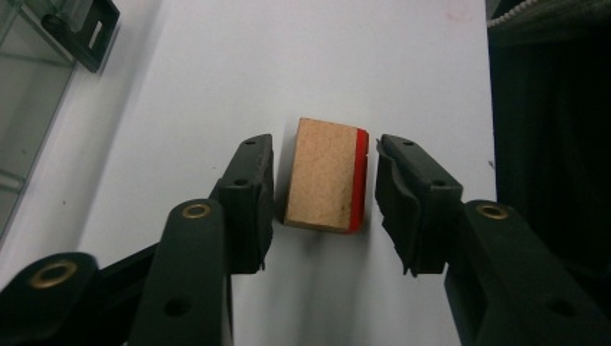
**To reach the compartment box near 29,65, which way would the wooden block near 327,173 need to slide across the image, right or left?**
left

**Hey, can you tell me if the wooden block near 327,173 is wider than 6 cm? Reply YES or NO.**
NO

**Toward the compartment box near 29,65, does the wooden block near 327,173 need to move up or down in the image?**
up

